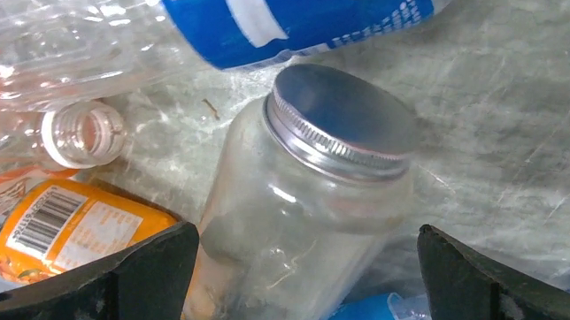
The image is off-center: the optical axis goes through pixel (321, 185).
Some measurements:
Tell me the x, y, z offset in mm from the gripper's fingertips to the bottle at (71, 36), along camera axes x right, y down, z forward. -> -70, -63, -35
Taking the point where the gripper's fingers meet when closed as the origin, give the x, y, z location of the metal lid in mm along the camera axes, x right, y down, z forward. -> 13, -37, -28
